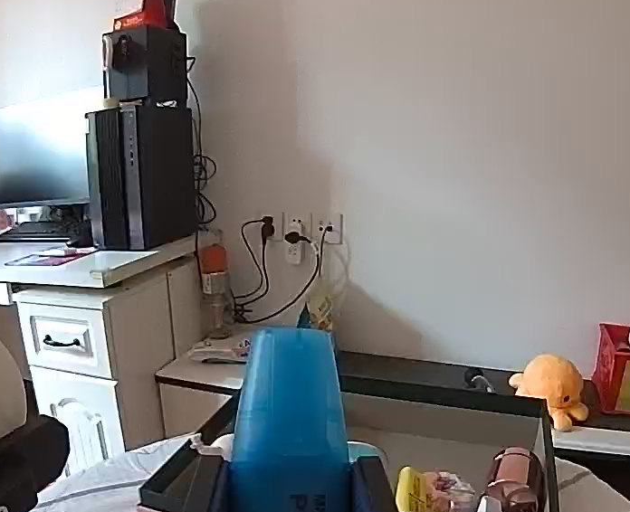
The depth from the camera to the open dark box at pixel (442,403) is 1.7 ft.
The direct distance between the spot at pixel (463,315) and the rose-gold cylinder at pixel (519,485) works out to 3.7 ft.
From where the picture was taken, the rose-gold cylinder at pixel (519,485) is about 1.2 ft away.
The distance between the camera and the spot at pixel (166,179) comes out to 4.7 ft.
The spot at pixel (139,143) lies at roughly 4.3 ft from the camera.
